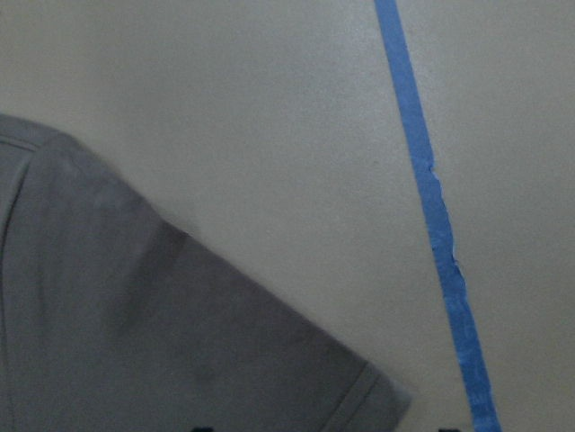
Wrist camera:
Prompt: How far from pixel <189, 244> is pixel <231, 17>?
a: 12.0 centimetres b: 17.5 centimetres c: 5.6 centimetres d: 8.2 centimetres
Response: a

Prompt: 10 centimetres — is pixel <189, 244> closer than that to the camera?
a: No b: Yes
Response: a

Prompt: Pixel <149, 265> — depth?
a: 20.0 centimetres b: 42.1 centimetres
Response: a

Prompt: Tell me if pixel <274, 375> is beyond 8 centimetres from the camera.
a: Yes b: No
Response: a

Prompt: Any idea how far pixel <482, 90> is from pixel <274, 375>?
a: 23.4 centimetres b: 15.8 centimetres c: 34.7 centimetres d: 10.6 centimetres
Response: b

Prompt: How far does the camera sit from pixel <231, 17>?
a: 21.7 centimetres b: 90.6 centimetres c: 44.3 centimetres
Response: a

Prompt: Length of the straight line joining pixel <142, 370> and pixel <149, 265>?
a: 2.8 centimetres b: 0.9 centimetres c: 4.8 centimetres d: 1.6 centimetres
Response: c

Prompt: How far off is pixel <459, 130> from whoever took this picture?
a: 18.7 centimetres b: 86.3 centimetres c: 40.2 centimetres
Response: a

